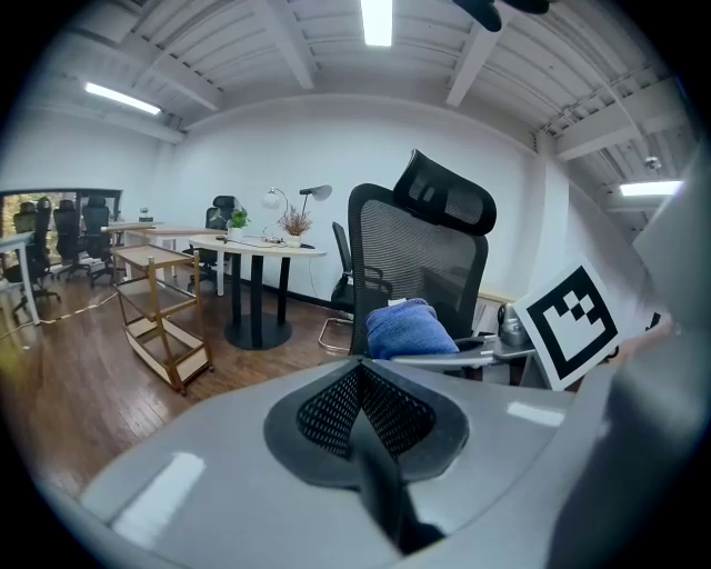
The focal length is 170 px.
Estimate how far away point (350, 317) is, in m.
1.845
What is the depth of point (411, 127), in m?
1.412
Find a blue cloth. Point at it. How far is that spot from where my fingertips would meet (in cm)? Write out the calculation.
Where the fingertips would meet: at (366, 356), depth ≈ 11.0 cm
Blue cloth: at (408, 329), depth ≈ 15.7 cm
Ahead = object depth - fingertip depth = 15.7 - 11.0 = 4.7 cm
Right of the fingertips ≈ 4.4 cm
Down from the fingertips ≈ -0.4 cm
Total distance = sqrt(ahead^2 + right^2 + down^2) = sqrt(4.7^2 + 4.4^2 + (-0.4)^2) = 6.5 cm
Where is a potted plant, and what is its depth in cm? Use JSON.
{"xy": [294, 222], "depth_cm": 102.6}
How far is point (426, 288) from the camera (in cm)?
44.0
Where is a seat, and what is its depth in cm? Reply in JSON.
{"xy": [418, 238], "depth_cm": 42.5}
